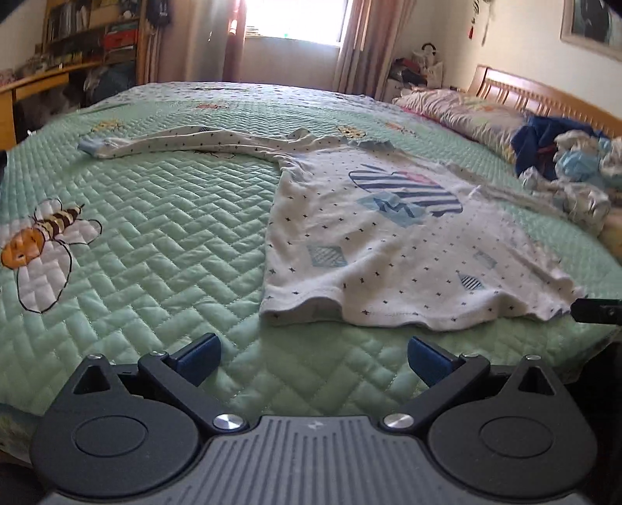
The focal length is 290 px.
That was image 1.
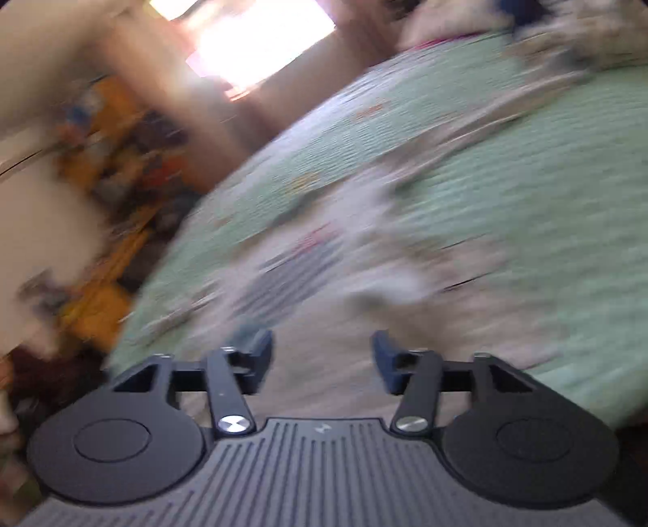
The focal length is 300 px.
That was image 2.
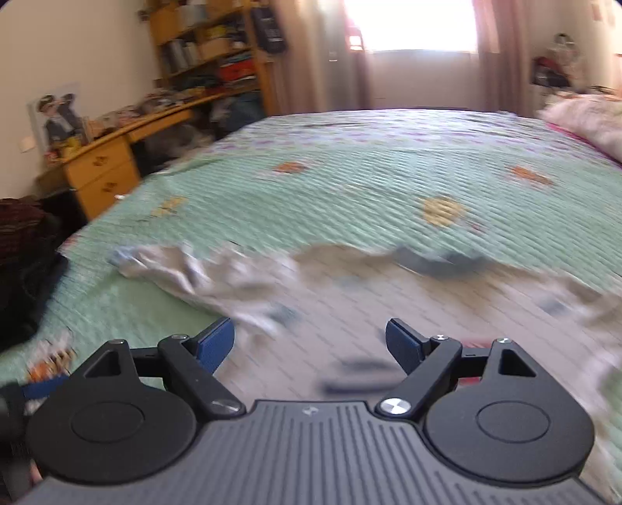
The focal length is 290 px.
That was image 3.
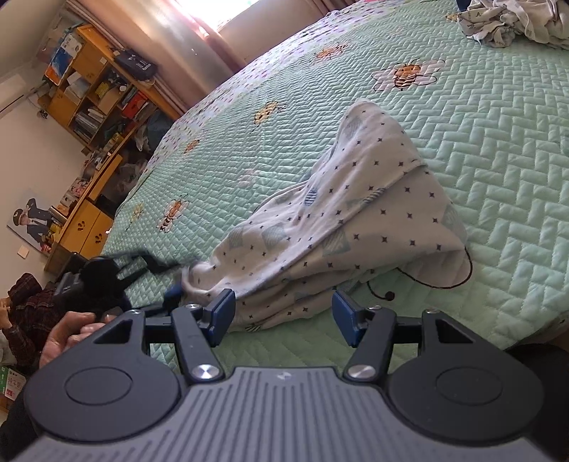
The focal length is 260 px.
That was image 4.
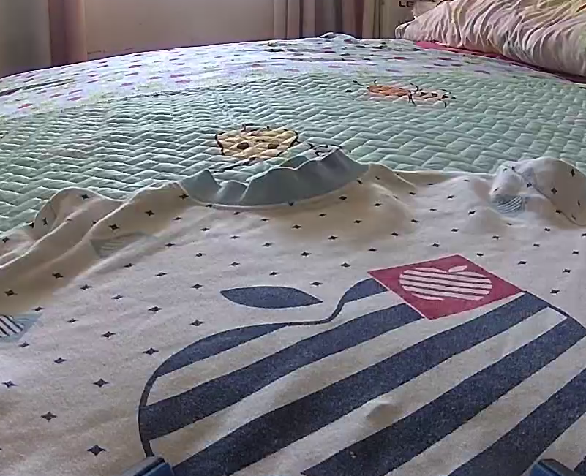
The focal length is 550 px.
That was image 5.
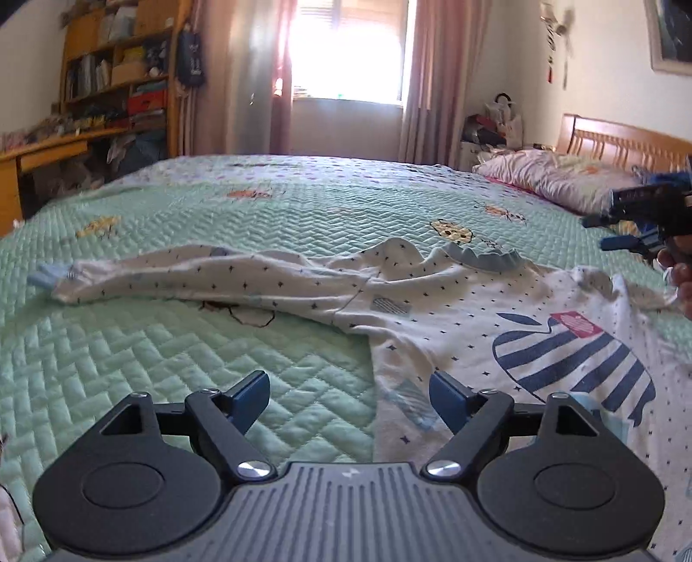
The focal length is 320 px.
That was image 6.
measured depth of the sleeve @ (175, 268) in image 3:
38.0cm
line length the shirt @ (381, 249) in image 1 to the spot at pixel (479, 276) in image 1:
10.7cm
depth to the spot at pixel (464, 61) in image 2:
51.0cm
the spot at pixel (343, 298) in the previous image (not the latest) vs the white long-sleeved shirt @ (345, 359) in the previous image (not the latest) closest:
the white long-sleeved shirt @ (345, 359) in the previous image (not the latest)
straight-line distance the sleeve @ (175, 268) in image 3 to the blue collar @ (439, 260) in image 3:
34.6cm
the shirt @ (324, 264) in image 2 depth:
31.8cm
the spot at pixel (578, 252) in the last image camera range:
50.6cm
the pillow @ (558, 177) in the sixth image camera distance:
105.2cm
